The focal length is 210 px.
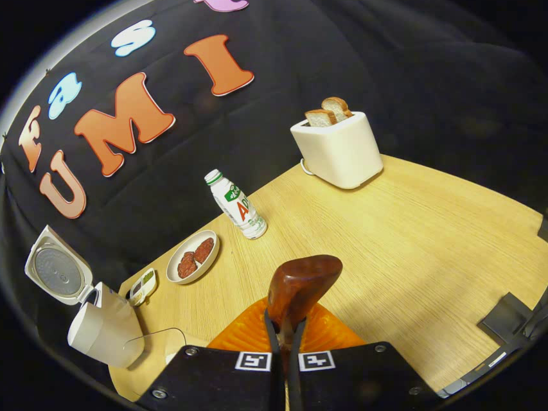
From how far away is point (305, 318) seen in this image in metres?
0.105

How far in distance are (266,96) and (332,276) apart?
695 millimetres

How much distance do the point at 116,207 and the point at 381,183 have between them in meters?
0.894

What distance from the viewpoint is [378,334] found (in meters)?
0.169

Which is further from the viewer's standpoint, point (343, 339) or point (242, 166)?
point (242, 166)

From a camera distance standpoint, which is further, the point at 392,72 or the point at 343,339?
the point at 392,72

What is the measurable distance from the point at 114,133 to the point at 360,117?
75.6 cm

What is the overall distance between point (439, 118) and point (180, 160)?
91.4 cm

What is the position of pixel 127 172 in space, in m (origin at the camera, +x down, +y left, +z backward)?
(-0.135, 0.534, -0.599)

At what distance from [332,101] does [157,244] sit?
2.820ft

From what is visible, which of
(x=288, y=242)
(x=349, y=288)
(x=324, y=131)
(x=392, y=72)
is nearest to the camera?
(x=349, y=288)

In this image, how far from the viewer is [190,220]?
759mm

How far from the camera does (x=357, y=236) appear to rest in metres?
0.318

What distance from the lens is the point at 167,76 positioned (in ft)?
1.588

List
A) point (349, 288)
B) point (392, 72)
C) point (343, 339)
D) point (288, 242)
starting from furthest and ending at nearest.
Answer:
1. point (392, 72)
2. point (288, 242)
3. point (349, 288)
4. point (343, 339)

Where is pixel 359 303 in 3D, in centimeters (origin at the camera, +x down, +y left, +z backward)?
(14.4, -10.9, -22.1)

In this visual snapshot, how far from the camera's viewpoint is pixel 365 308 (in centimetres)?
21.0

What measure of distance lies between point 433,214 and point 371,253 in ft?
0.425

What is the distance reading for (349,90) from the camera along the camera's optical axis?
0.642 metres

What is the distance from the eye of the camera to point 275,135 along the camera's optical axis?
26.95 inches

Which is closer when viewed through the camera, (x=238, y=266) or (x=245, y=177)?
(x=238, y=266)

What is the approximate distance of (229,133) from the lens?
2.107ft

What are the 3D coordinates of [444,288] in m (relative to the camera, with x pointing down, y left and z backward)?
(0.114, -0.203, -0.162)
